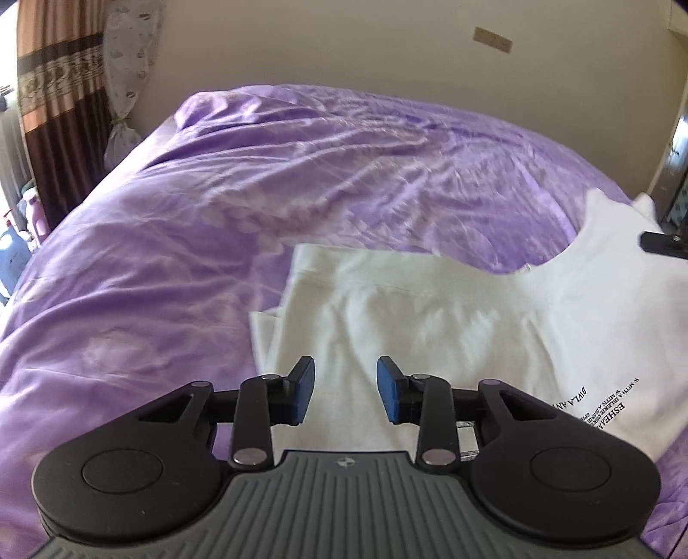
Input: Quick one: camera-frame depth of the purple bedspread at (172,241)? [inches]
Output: 12.0 in.
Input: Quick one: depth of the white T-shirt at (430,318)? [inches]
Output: 12.5 in.
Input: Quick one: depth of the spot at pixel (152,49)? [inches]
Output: 43.8 in.
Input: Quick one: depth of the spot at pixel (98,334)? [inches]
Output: 8.5 in.
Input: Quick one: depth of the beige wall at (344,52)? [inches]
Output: 53.6 in.
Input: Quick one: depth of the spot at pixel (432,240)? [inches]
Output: 15.9 in.
